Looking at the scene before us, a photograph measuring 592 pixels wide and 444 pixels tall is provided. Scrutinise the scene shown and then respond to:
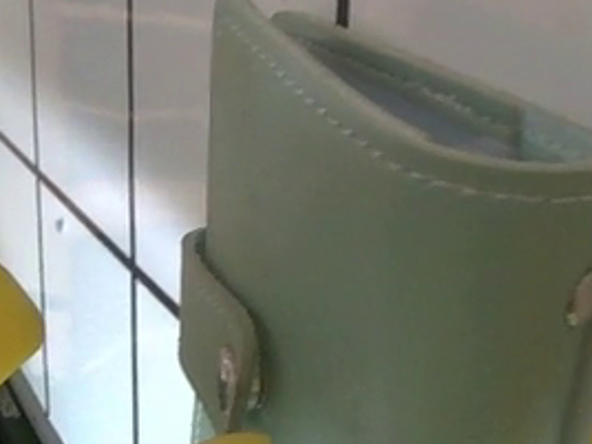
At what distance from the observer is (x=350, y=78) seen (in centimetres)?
12.3

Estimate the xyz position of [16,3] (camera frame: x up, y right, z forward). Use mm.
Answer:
(79, -100, 325)

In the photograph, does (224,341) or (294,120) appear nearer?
(294,120)

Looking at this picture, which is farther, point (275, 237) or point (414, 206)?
point (275, 237)

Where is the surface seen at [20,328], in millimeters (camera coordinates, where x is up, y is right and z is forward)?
(-14, -36, 124)

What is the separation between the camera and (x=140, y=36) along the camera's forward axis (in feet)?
0.717

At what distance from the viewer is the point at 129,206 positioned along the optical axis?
24.3 centimetres

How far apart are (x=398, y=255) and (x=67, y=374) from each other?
25.5cm

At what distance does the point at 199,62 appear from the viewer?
0.189 metres

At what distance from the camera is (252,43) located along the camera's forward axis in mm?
116

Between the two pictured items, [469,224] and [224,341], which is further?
[224,341]

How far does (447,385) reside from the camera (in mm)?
95

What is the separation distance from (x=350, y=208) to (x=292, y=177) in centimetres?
1.3

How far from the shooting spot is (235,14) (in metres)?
0.124

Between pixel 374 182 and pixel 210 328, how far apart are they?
5.2cm

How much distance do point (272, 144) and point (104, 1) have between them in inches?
5.65

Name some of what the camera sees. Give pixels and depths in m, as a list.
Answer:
- card holder (414,321): 0.094 m

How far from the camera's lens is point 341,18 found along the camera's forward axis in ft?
0.453
